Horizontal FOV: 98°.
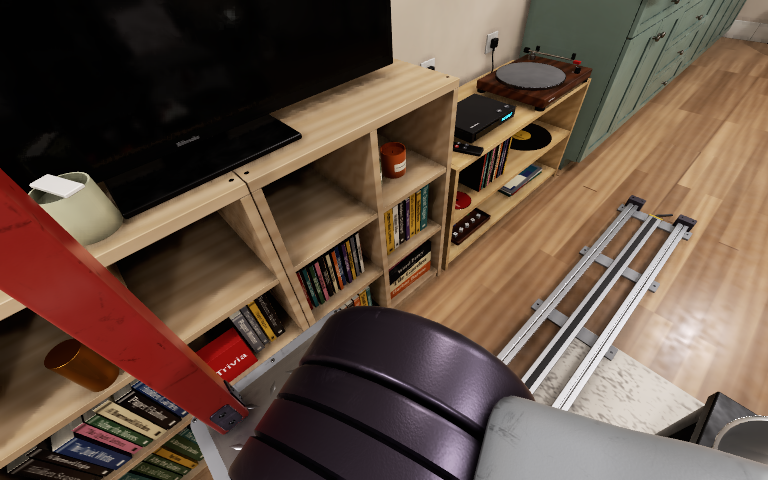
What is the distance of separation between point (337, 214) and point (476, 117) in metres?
0.71

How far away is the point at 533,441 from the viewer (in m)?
0.11

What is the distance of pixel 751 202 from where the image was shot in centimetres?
171.3

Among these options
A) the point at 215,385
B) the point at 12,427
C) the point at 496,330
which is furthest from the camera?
the point at 496,330

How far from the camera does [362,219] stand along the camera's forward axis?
94.1 cm

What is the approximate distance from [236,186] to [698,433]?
101.8cm

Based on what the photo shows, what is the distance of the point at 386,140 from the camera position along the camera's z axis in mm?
1230

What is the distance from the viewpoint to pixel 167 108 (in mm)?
614

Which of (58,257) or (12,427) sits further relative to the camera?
(12,427)

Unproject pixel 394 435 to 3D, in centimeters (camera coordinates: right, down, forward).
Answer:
(0.4, 6.6, 11.3)

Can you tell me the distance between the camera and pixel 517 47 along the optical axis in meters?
1.80

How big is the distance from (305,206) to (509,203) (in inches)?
46.05

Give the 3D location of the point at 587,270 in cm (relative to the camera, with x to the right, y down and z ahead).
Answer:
(90.5, 13.6, 148.4)

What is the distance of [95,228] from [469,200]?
1218mm

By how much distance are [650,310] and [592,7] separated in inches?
52.42

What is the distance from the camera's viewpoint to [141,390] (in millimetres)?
721

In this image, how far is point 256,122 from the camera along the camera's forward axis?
0.76m

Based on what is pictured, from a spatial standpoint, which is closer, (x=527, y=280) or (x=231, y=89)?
(x=231, y=89)

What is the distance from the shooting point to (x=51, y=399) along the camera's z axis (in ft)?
2.11

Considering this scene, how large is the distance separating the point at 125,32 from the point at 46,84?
13.8 cm

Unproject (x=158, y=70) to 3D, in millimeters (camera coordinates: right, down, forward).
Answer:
(-390, -293, 577)

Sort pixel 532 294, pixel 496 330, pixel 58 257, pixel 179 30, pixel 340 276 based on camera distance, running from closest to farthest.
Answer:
pixel 58 257, pixel 179 30, pixel 340 276, pixel 496 330, pixel 532 294

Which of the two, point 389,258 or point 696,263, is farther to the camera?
point 696,263
